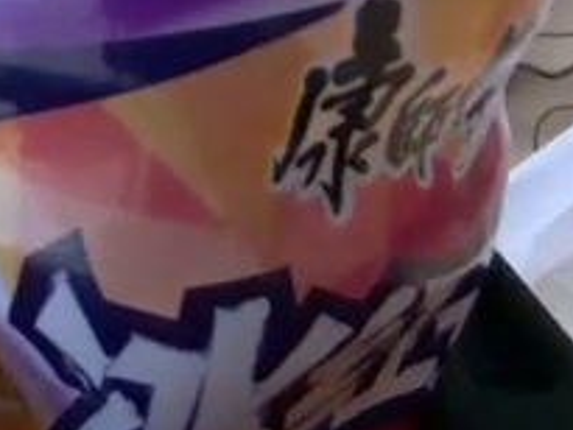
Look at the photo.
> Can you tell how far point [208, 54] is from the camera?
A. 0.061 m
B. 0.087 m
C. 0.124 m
A
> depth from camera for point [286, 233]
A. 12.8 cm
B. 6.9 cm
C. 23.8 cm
B
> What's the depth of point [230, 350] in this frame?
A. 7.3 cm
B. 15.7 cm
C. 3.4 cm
A
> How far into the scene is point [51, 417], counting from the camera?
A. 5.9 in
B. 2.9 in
B
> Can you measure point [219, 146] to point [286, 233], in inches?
0.4 in
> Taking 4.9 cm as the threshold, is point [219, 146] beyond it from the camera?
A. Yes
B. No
A
